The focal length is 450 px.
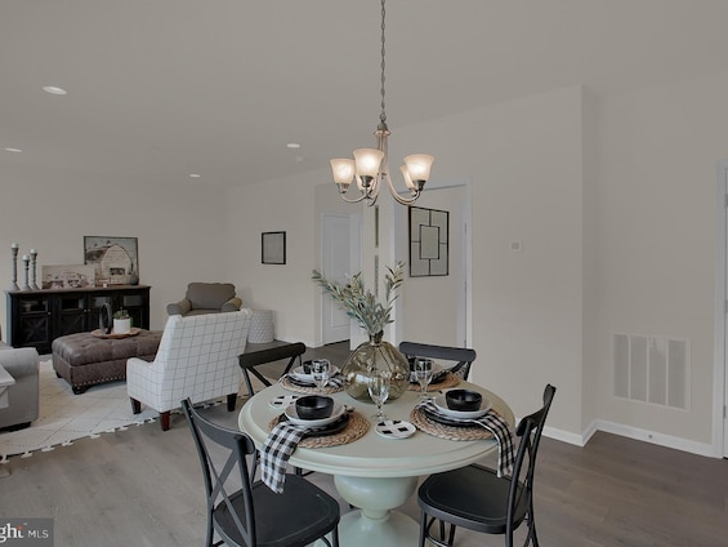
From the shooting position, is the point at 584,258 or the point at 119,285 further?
the point at 119,285

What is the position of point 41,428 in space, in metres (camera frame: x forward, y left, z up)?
(3.59, 2.52, -1.22)

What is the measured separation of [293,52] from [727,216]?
3060mm

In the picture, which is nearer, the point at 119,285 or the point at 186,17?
the point at 186,17

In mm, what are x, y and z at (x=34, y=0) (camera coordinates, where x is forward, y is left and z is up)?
(2257, 1624, 1344)

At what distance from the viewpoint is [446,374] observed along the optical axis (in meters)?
2.34

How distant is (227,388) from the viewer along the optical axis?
391 cm

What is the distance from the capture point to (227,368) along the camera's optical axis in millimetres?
3847

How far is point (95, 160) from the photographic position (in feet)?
19.3

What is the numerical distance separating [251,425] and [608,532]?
1.87m

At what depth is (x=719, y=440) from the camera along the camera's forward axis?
9.89 ft

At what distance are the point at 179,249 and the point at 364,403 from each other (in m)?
6.51

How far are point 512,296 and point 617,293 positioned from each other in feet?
2.60

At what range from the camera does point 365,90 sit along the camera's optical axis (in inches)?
133

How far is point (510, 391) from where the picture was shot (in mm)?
3613

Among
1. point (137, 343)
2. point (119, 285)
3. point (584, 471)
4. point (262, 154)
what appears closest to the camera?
point (584, 471)

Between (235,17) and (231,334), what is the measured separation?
91.4 inches

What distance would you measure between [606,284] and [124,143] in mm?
5026

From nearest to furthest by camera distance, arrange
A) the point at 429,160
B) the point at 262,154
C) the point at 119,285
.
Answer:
the point at 429,160 → the point at 262,154 → the point at 119,285

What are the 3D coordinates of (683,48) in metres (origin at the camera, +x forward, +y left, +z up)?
(2.63, -1.92, 1.35)

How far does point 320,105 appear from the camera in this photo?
369 cm

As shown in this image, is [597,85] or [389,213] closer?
[597,85]

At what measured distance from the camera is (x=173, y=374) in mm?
3495
